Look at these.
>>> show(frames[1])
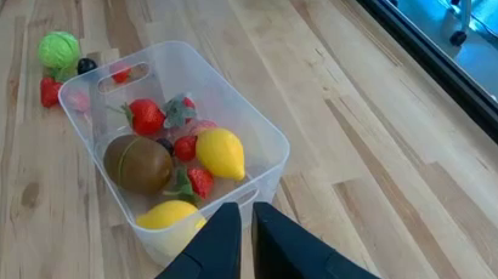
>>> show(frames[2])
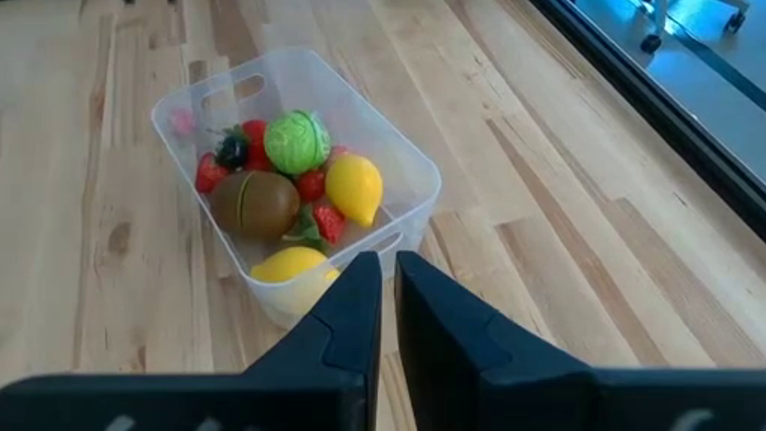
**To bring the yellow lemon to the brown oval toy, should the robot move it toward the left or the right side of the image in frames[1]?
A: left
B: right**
A

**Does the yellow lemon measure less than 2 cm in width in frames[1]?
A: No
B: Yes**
A

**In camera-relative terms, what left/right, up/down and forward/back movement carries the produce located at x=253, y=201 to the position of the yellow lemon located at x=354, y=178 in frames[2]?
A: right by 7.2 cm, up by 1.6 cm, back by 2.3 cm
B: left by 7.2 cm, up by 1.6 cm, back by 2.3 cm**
A

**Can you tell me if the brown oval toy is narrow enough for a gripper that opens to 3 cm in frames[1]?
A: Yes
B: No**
B

